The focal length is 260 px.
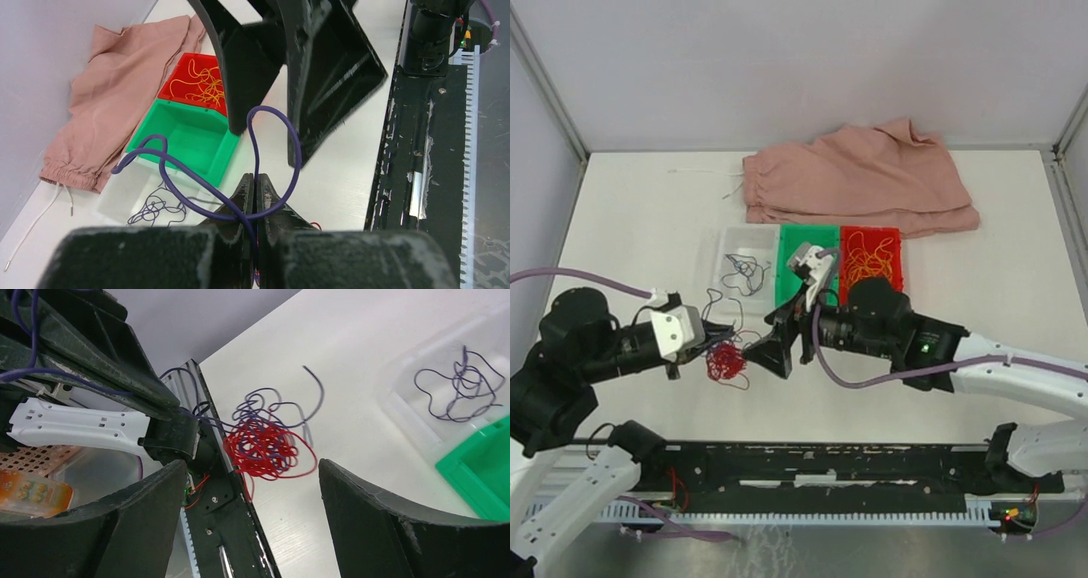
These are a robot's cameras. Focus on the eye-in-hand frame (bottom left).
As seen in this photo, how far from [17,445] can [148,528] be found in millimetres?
425

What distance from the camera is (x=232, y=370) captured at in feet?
1.935

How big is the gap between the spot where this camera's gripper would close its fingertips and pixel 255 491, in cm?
29.4

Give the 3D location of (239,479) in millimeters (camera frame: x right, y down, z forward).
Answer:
(-25, 79, 458)

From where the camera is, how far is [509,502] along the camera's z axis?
0.285 m

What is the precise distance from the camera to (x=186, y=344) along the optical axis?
0.651 meters

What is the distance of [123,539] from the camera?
0.255 ft

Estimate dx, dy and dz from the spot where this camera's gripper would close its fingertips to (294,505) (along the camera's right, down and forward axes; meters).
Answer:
(0.063, 0.091, 0.243)

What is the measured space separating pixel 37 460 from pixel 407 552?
860 mm

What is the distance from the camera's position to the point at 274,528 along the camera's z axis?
39.2cm

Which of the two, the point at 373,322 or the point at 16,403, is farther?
the point at 373,322

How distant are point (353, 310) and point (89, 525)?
1.864 feet

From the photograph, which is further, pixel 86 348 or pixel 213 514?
pixel 213 514

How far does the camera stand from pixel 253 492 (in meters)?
0.434

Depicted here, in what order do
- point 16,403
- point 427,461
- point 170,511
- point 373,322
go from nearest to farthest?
point 170,511 < point 427,461 < point 16,403 < point 373,322

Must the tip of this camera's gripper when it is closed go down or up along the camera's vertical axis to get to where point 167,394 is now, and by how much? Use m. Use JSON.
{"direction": "up", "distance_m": 0.039}

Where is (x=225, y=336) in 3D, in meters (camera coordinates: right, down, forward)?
(-0.072, -0.253, 0.674)

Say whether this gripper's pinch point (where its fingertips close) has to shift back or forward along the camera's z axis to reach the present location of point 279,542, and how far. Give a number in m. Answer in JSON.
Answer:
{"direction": "forward", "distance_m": 0.230}

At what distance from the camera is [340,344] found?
48.4cm

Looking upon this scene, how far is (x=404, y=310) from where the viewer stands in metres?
0.455

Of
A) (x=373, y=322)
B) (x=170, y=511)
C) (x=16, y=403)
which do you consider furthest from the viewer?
(x=373, y=322)

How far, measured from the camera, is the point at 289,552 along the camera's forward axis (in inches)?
14.46

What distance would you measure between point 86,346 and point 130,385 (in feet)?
0.085

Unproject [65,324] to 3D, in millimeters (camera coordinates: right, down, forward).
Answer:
(-88, -51, 120)

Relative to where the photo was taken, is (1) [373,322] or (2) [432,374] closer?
(2) [432,374]

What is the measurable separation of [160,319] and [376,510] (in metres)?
0.631

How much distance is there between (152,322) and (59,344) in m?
0.526
